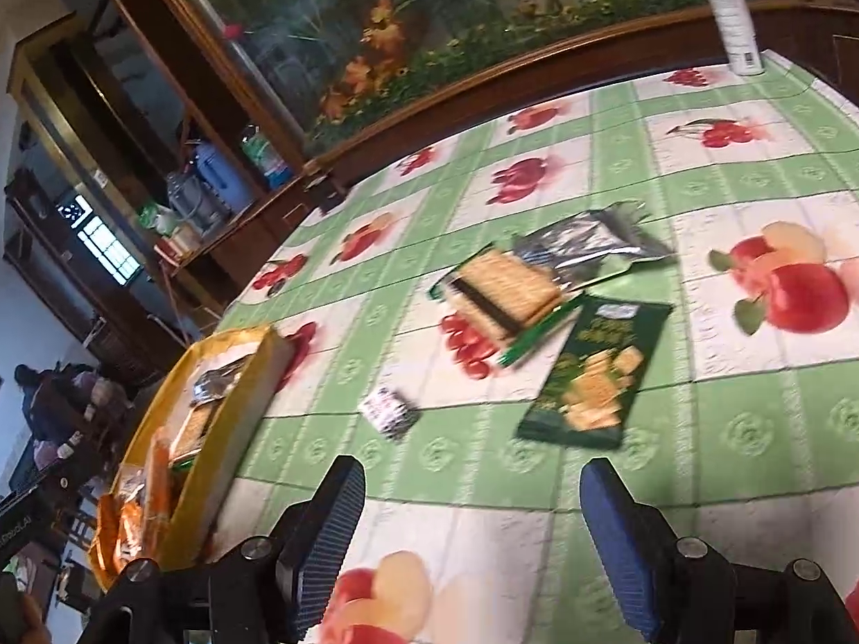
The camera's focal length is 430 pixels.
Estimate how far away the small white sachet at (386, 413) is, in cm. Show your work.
Physical size: about 2.5 cm
Edge pixels: (374, 428), (403, 395)
Size in the image = sqrt((403 - 374)^2 + (428 - 395)^2) = 44 px
Distance from the camera = focal length * physical size / size in the image = 430 * 2.5 / 44 = 24.4 cm
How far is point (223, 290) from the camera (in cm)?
203.9
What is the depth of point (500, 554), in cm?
16.8
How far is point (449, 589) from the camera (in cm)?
16.6
